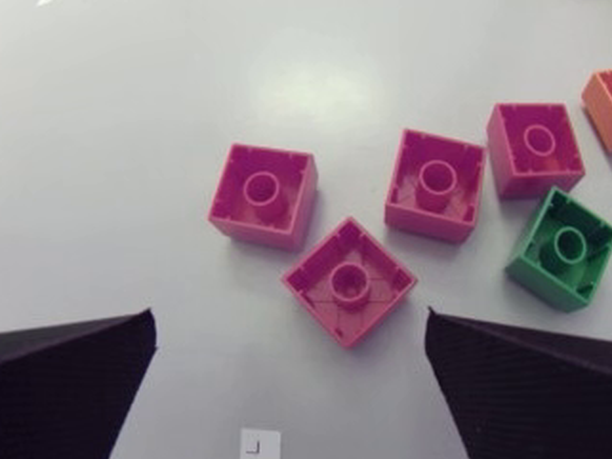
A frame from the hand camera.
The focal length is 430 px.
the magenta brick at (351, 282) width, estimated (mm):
33
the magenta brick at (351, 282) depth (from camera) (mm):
144
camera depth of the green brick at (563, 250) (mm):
136
